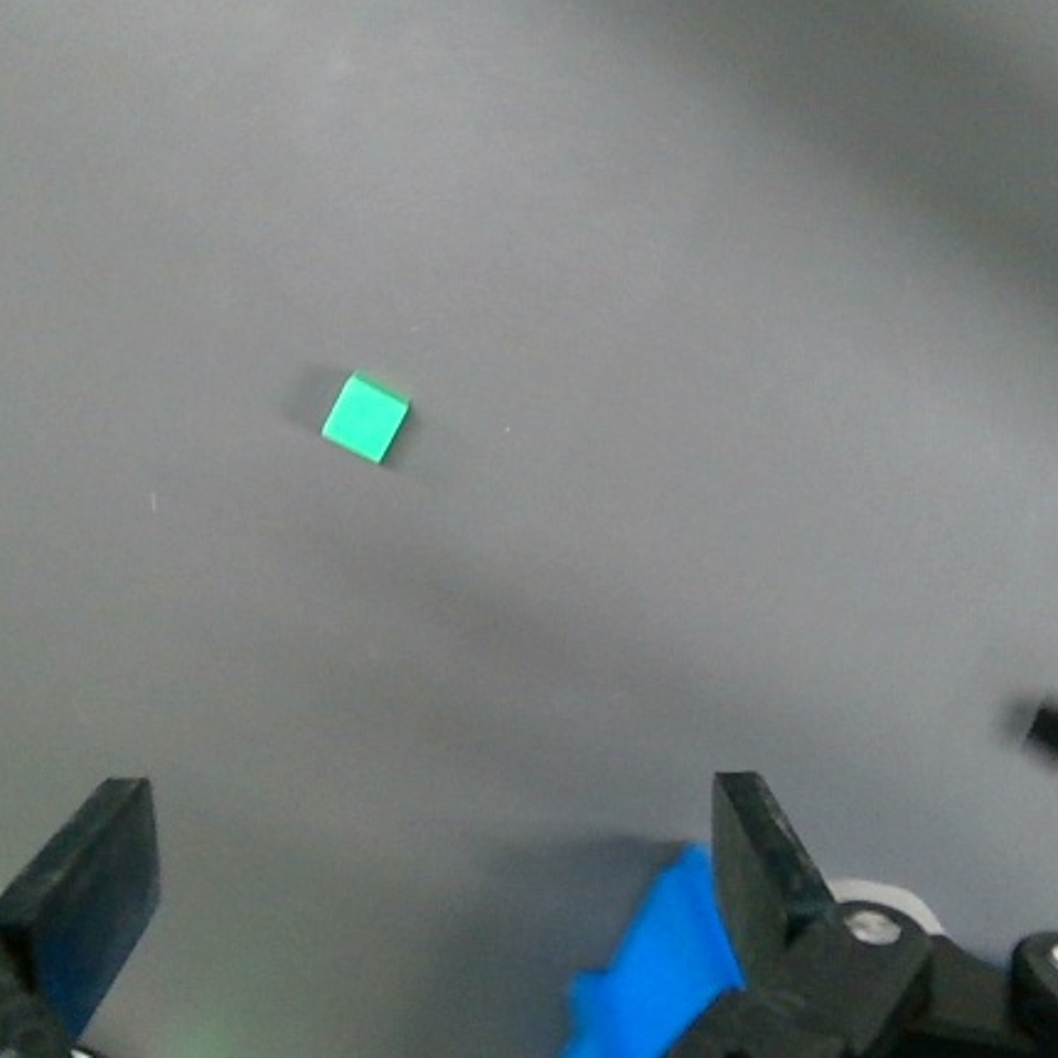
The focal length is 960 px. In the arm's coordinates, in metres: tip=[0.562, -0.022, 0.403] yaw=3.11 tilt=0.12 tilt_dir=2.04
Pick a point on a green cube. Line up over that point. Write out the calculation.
Green cube: pixel (367, 417)
Going straight down, the gripper lands at: (439, 448)
Error right in the picture: about -0.041 m
Error up in the picture: about 0.022 m
Picture right, in the arm's axes = (cos(yaw), sin(yaw)) = (cos(3.11), sin(3.11)) = (-1.000, 0.032)
Picture up, in the arm's axes = (-sin(yaw), cos(yaw)) = (-0.032, -1.000)
Move = error right * picture right + error up * picture up = -0.041 * (-1.000, 0.032) + 0.022 * (-0.032, -1.000) = (0.040, -0.023) m
New position = tip + move = (0.562, -0.022) + (0.040, -0.023) = (0.602, -0.045) m
Length of the move = sqrt(0.040^2 + (-0.023)^2) = 0.046 m
Lined up already (within 0.02 m)? 0.046 >= 0.02, so no
